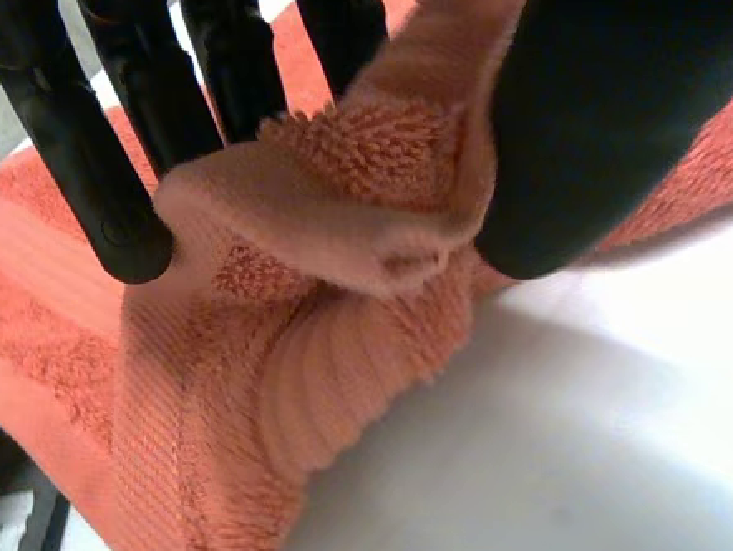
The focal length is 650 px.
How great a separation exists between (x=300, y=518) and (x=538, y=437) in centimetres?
5.6

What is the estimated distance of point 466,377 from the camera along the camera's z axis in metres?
0.152

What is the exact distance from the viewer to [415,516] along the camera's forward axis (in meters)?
0.136

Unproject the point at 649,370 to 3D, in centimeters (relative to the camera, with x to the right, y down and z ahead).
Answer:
(5.8, 2.0, 13.9)

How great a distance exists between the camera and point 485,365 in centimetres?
15.3

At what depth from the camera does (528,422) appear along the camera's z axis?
0.460 feet

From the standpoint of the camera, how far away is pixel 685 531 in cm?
11.6

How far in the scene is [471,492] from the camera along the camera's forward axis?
0.135 m

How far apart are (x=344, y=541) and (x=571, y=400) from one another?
57mm

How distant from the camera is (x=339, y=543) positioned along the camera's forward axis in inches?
5.48

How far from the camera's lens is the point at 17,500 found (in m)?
0.185

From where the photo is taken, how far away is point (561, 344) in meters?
0.150

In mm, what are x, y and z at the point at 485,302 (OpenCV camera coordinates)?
(29, 7, 163)

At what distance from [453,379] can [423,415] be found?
1.1 centimetres

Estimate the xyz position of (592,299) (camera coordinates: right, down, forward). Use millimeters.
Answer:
(52, 6, 154)
